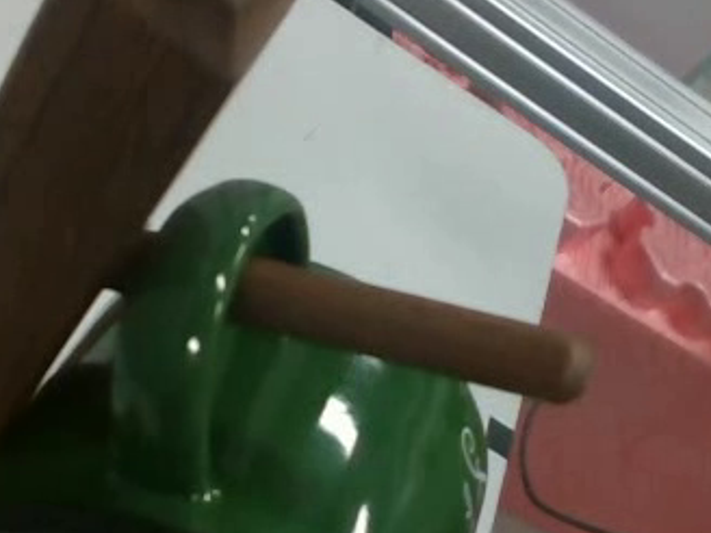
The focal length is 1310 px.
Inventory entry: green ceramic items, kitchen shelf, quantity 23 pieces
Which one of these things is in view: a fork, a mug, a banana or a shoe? Mug
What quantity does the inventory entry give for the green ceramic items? 23 pieces
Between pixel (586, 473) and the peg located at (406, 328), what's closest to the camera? the peg located at (406, 328)
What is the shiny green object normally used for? Drinking
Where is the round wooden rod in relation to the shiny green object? Through its handle
